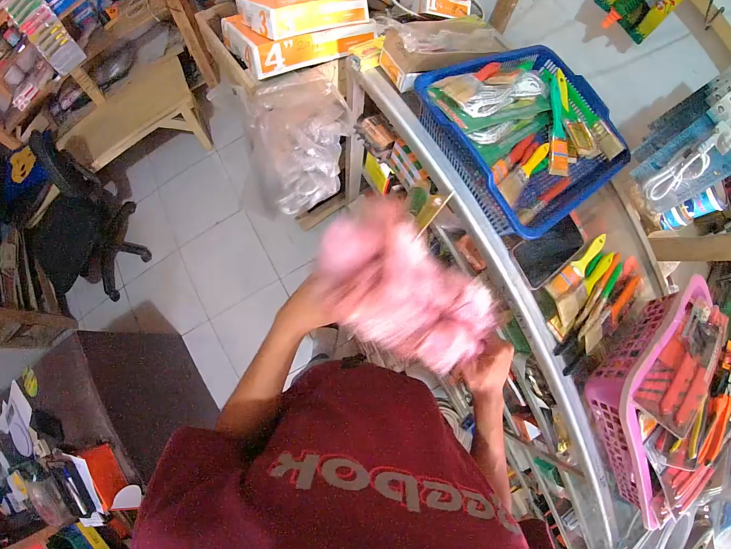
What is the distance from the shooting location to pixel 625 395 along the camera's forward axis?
0.296 meters

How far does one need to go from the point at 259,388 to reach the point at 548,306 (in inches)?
16.60

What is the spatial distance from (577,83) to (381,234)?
52.9 centimetres

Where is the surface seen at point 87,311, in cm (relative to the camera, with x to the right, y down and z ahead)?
(-150.7, 21.9, 127.1)

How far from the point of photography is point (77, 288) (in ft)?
3.978

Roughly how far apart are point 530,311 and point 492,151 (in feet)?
0.791

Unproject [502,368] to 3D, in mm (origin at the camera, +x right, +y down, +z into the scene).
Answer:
(192, 132, 411)

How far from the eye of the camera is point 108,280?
1348 millimetres

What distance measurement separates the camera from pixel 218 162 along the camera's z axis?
156.3cm

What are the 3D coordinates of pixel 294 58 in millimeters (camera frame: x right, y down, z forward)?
(-121, -374, 462)

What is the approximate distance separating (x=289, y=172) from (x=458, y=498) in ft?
2.383

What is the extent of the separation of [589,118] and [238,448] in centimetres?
75.5

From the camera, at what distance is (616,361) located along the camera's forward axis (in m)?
0.385

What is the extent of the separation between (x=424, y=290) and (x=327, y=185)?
59.2 centimetres

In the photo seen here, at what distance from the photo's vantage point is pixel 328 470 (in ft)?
0.707

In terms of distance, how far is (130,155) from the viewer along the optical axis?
56.26 inches

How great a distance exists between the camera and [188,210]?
150.6 centimetres

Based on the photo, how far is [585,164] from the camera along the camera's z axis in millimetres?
469
